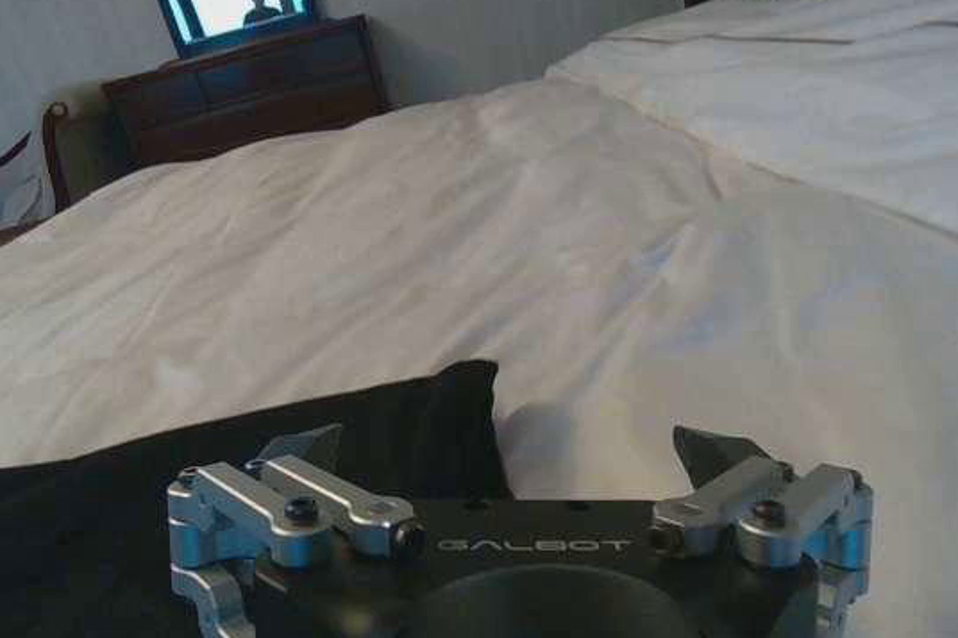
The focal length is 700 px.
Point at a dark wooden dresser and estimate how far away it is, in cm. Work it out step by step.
Position in the image: (302, 81)
Opposite edges: (123, 129), (376, 63)
Span in the image = sqrt((376 - 123)**2 + (129 - 63)**2) = 261 px
Physical span ~ 112.3 cm
Depth = focal length * physical span / span in the image = 700 * 112.3 / 261 = 301.2 cm
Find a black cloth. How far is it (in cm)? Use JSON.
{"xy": [42, 578], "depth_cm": 32.1}
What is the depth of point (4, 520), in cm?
34.9
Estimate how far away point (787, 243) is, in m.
0.465
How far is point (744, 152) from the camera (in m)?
0.719
